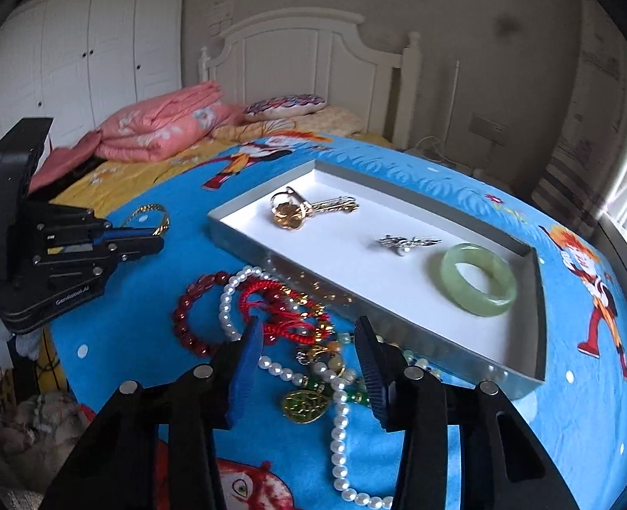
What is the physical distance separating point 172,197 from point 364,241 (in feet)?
0.82

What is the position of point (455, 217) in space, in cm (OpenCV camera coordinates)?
(15.3, -4.2, 24.8)

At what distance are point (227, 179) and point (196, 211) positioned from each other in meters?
0.09

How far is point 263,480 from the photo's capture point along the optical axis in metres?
0.09

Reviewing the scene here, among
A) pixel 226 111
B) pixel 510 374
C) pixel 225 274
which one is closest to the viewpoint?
pixel 510 374

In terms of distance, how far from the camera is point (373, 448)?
0.11 metres

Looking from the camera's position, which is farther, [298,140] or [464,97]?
[464,97]

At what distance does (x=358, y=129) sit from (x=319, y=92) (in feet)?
1.02

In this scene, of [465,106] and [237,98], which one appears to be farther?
[237,98]

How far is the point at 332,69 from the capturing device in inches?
40.38

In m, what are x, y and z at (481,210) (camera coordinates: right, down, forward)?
(0.244, -0.065, 0.315)

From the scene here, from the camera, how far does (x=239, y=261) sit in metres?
0.21

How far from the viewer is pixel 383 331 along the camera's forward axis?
0.504ft

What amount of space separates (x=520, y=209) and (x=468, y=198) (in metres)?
0.12

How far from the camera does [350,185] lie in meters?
0.30

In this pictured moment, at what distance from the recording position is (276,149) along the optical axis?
439 mm

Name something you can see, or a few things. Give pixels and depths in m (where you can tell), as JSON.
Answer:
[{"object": "red bead bracelet", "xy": [190, 315]}, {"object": "silver brooch", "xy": [408, 243], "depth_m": 0.227}, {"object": "pearl necklace", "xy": [341, 423]}, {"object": "red cord bracelet", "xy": [282, 315]}, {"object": "gold pendant", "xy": [305, 407], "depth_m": 0.123}, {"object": "green jade bangle", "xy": [479, 279]}]

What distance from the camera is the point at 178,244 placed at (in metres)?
0.23
